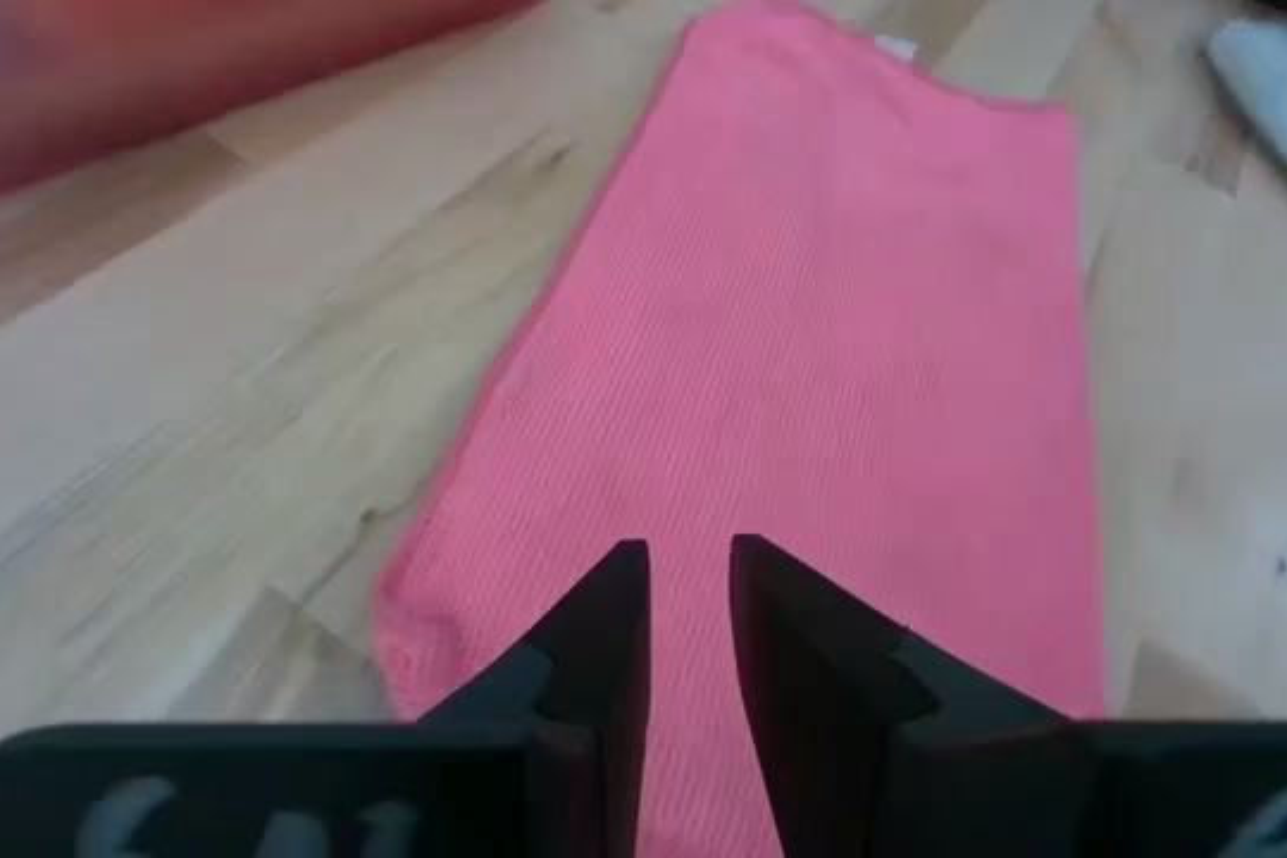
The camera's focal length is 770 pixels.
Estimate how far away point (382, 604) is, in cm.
15.9
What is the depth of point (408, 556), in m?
0.165
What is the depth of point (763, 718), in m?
0.088
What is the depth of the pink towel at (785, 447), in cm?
19.7
